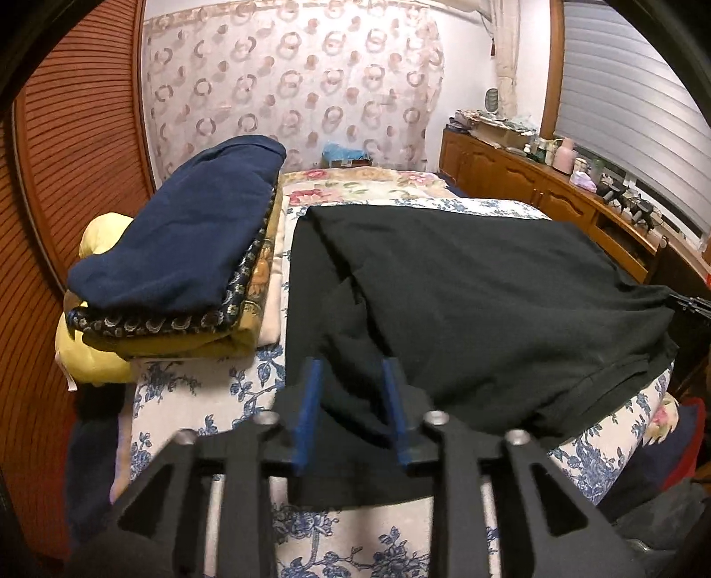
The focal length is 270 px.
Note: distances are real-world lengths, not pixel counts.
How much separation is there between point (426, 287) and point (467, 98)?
8.073ft

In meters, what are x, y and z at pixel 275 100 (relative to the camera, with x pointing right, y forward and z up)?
(-0.549, 1.530, 1.384)

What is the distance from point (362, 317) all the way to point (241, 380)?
4.14 inches

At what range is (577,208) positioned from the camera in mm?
997

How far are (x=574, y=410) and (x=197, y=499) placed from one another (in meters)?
0.24

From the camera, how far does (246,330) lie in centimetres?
17.6

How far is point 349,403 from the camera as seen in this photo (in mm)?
170

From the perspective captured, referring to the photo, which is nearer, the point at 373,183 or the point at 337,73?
the point at 373,183

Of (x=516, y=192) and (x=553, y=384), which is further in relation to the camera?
(x=516, y=192)

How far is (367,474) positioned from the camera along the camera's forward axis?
135 mm

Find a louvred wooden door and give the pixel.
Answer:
(67, 155)

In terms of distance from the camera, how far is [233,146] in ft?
0.92

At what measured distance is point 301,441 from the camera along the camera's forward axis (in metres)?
0.07

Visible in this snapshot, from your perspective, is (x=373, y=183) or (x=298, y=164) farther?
(x=298, y=164)

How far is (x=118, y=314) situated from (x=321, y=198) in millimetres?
1057

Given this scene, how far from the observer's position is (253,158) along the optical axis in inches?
10.68

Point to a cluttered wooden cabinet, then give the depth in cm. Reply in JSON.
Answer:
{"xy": [533, 182], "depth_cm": 124.7}

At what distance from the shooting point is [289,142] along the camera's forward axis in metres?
1.77

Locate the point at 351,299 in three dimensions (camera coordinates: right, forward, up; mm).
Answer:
(-1, 229, -4)

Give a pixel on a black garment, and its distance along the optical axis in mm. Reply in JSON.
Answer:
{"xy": [489, 289], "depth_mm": 265}
